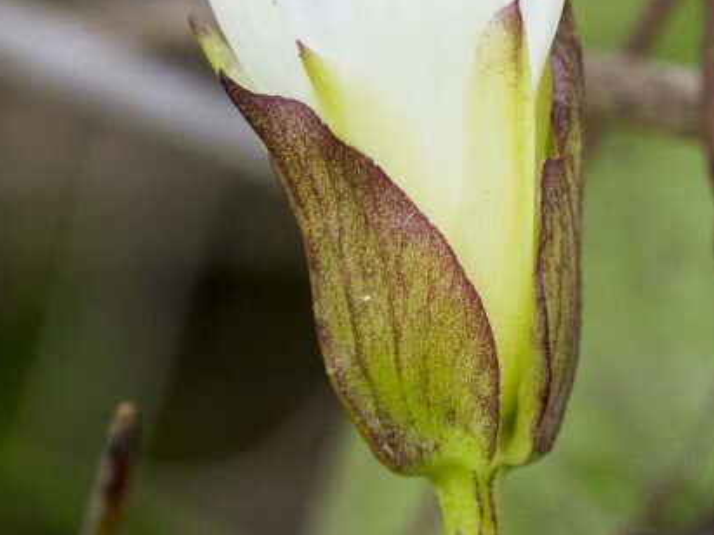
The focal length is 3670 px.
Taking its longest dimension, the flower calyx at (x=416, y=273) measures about 0.8 in.
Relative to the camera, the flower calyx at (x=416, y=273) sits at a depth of 6.9 in.
